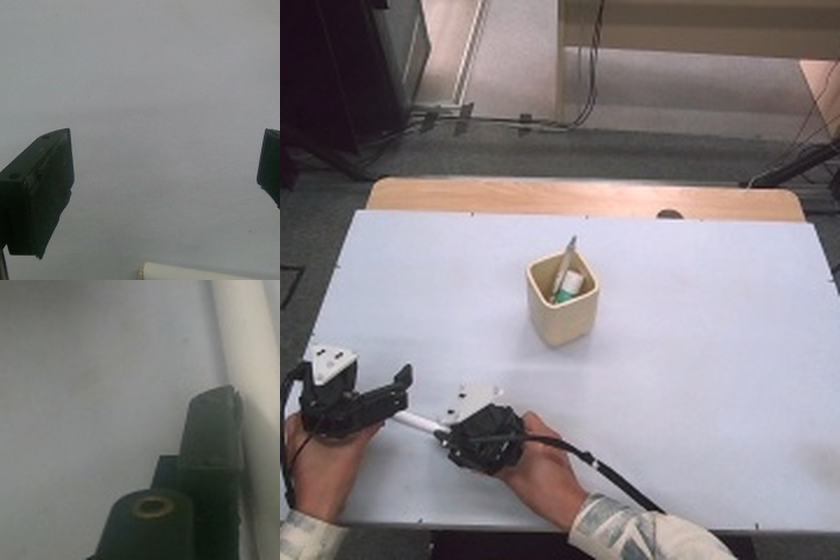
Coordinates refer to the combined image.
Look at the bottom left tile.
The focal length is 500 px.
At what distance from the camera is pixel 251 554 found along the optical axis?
9.1 centimetres

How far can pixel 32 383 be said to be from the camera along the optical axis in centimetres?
12.8

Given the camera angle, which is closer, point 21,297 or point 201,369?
point 201,369

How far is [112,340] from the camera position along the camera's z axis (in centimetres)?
13.0

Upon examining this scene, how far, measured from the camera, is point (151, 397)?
0.393 feet

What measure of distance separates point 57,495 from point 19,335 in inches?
1.84

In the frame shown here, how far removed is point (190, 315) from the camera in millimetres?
129

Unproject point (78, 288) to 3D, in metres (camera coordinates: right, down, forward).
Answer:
(-0.016, -0.036, 0.141)

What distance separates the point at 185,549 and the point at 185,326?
77 millimetres

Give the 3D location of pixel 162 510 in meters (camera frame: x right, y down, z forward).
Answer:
(0.003, 0.013, 0.072)

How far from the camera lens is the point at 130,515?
7.1cm

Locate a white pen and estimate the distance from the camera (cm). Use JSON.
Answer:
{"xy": [260, 390], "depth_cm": 10.0}

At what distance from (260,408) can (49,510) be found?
0.165ft

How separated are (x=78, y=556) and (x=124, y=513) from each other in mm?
38

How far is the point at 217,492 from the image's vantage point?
7.4 centimetres

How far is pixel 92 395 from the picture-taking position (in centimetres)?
12.3

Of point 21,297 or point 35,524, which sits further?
point 21,297
